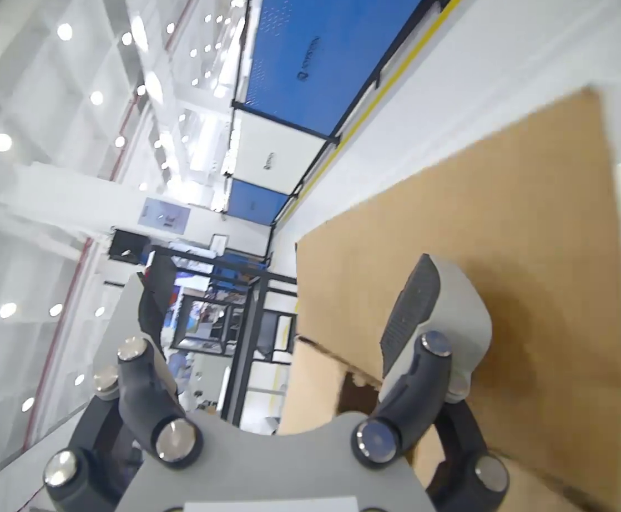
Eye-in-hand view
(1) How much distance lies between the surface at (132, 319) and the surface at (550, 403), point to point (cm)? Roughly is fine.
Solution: 14 cm
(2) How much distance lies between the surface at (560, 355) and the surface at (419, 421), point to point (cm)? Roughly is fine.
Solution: 6 cm
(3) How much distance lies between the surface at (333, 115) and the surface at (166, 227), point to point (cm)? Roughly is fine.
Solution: 229 cm
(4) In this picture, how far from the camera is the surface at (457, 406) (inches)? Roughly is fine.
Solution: 3 in
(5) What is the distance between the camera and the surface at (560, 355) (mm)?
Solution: 87 mm
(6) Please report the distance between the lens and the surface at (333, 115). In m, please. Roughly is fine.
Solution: 2.25 m
